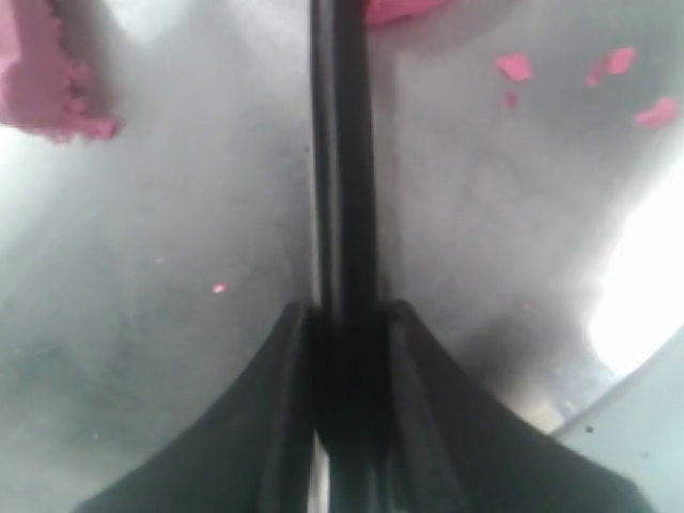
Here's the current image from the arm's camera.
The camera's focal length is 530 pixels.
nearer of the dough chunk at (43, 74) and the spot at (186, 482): the spot at (186, 482)
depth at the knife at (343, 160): 10.9 centimetres
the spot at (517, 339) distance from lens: 12.6 centimetres
